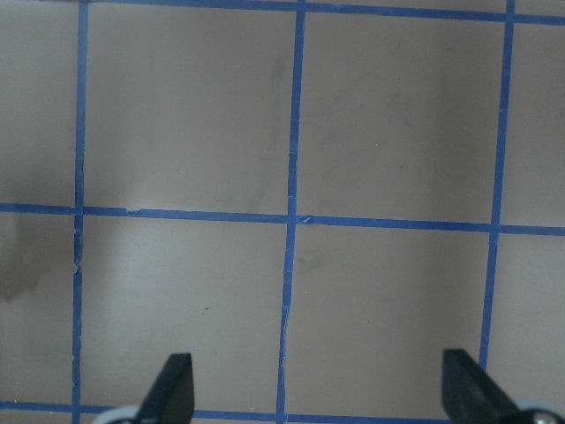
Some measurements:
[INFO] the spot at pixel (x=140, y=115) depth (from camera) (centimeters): 46.4
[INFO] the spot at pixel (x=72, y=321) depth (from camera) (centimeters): 47.8
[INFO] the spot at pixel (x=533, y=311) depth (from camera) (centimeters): 48.3
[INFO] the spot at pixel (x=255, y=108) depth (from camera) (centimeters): 46.5
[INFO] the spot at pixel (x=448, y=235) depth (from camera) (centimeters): 47.7
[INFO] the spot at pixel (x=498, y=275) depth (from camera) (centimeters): 48.0
